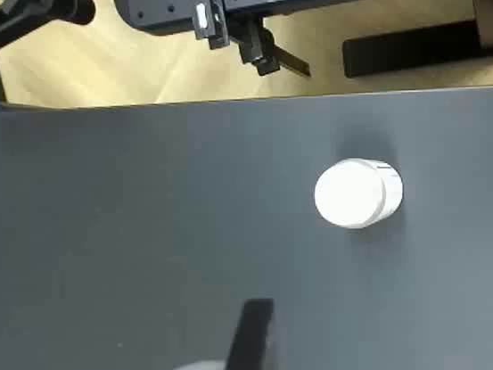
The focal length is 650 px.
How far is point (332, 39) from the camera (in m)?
1.29
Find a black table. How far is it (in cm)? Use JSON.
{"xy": [116, 222], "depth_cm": 62.0}
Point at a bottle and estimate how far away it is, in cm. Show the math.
Pixel: (355, 193)
Edge pixels: (358, 158), (358, 228)
Span in pixels = 228 - 158 = 70 px
Real span ~ 4.9 cm
Distance from the camera = focal length * real span / span in pixels = 650 * 4.9 / 70 = 45.5 cm
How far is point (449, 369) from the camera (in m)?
0.56
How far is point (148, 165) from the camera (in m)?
0.60
